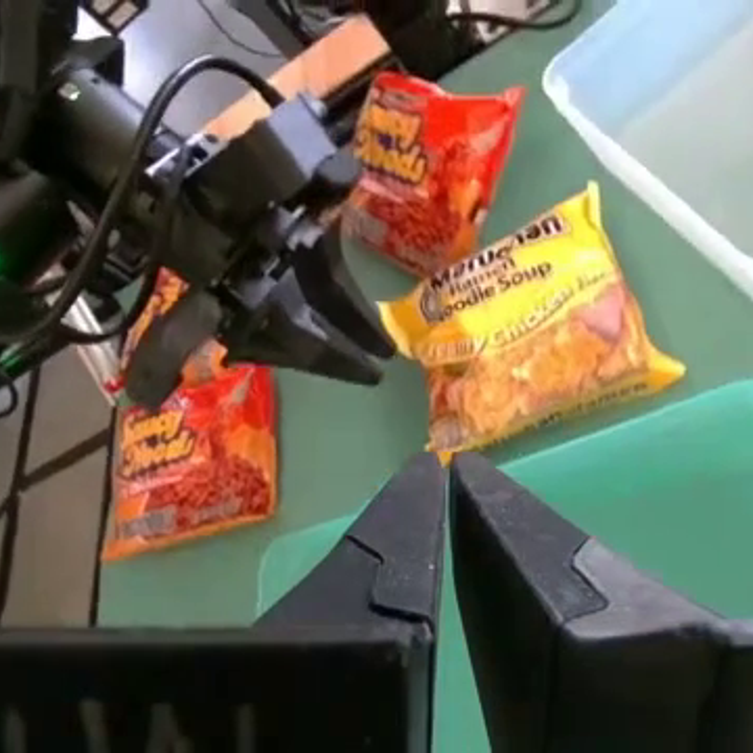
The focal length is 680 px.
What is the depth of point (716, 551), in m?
0.291
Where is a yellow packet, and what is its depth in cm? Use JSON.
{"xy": [517, 325], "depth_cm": 34.8}
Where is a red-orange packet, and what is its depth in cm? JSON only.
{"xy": [434, 134], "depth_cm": 42.2}
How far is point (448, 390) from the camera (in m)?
0.362
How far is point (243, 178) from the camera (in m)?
0.295
